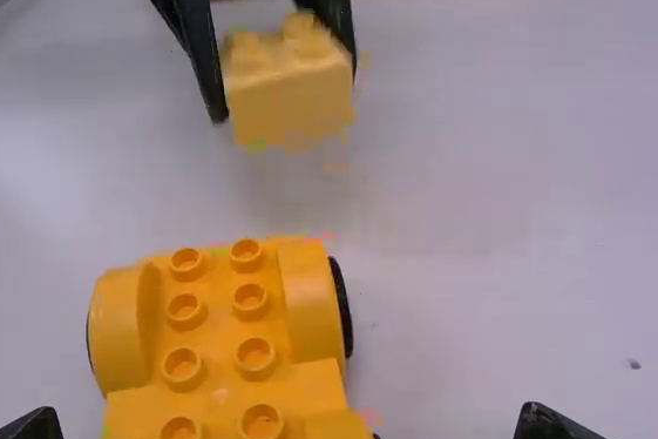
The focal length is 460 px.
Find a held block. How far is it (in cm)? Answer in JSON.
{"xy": [287, 83], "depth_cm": 11.8}
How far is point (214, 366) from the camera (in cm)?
10.3
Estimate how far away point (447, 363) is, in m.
0.121
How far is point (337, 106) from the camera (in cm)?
12.4
